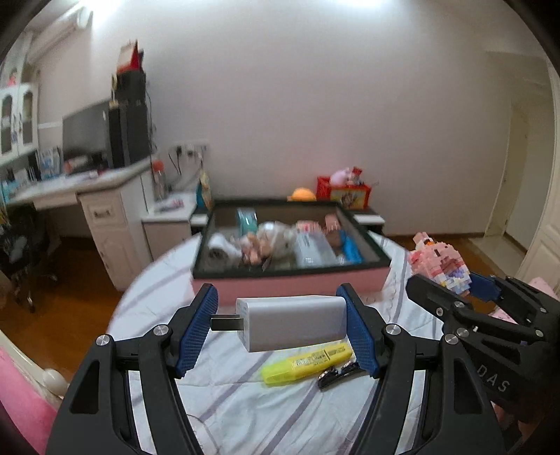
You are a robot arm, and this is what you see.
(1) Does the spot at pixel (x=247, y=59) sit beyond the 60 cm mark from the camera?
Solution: yes
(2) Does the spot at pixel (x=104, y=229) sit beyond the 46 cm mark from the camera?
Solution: yes
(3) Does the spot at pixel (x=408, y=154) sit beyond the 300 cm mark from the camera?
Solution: no
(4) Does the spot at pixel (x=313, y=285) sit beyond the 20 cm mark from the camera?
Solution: yes
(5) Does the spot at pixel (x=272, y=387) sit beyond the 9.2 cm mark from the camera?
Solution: yes
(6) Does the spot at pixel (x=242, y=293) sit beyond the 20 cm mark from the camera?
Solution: yes
